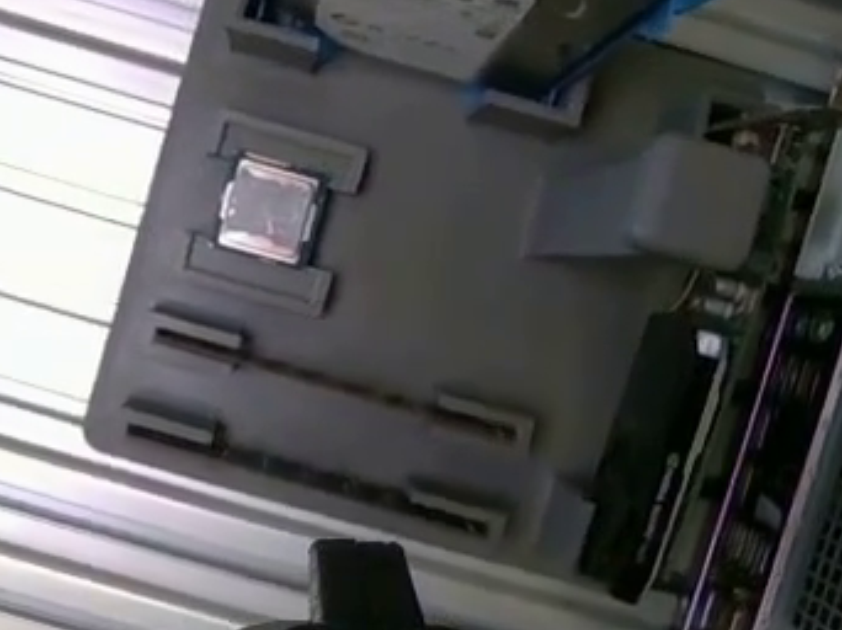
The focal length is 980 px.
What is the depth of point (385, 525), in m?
0.364
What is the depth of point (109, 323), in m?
0.375
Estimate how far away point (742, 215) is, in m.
0.232
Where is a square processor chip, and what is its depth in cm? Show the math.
Location: (269, 212)
Edges: (222, 197), (317, 223)
Span in pixels = √((317 − 222)² + (223 − 197)²) = 98 px
Real span ≈ 3.6 cm
Distance = focal length × real span ÷ span in pixels = 980 × 3.6 ÷ 98 = 36.0 cm
